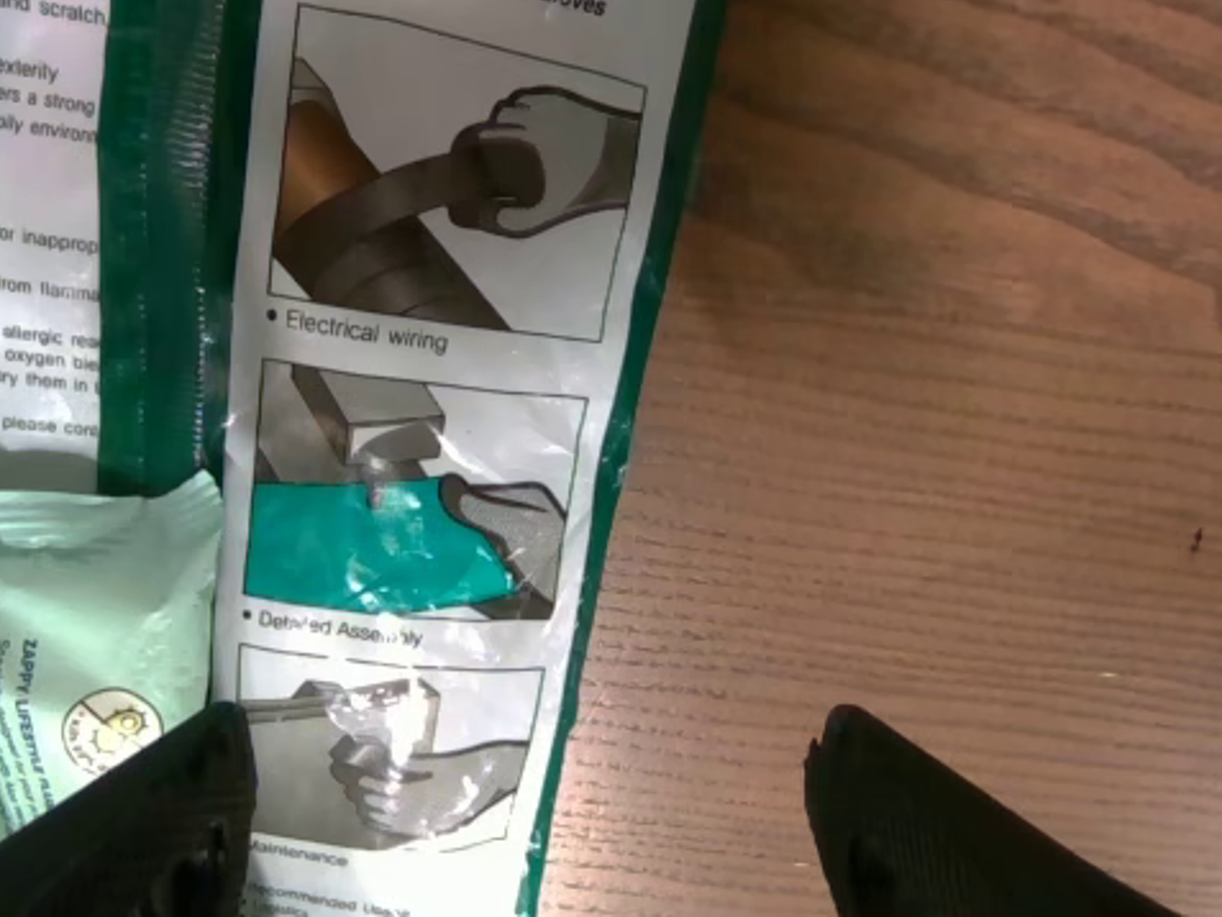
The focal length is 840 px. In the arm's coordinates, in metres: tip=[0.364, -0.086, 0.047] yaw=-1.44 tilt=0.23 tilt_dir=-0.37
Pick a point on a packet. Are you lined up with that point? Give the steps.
Packet: pixel (67, 572)
Spot straight below the gripper: (491, 595)
Gap right in the picture ≈ -0.060 m
Gap up in the picture ≈ 0.011 m
Picture right, in the arm's axes = (cos(yaw), sin(yaw)) = (cos(-1.44), sin(-1.44)) = (0.130, -0.991)
Picture up, in the arm's axes = (-sin(yaw), cos(yaw)) = (0.991, 0.130)
Move = gap right × picture right + gap up × picture up = -0.060 × (0.130, -0.991) + 0.011 × (0.991, 0.130) = (0.003, 0.061) m
Goal = tip + move = (0.364, -0.086) + (0.003, 0.061) = (0.367, -0.025) m
Length of the move = √(0.003² + 0.061²) = 0.061 m
Lined up (within 0.02 m)? 0.061 ≥ 0.02, so no
